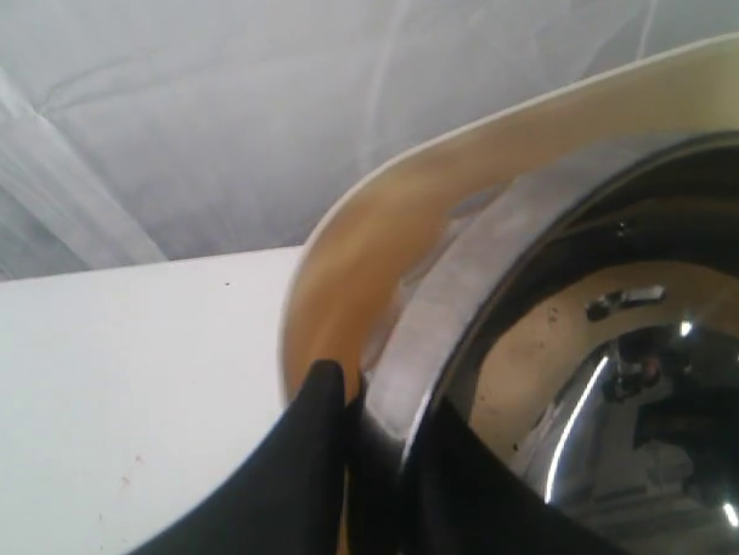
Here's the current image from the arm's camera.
**Question:** Depth of the surface at x=399, y=532 from the viewer, in inches? Just the number.
**Answer:** 3.4

**Question:** Depth of the surface at x=117, y=503 from the viewer, in inches? Just the number.
**Answer:** 10.8

**Question:** Depth of the surface at x=66, y=143 from the viewer, in inches? Just the number.
**Answer:** 13.6

**Question:** Depth of the surface at x=331, y=166 from the viewer, in inches? Just the number.
**Answer:** 14.7

**Question:** Depth of the surface at x=163, y=410 from the viewer, in inches? Just the number.
**Answer:** 11.6

**Question:** Depth of the surface at x=280, y=12 from the viewer, in inches? Just the number.
**Answer:** 11.1

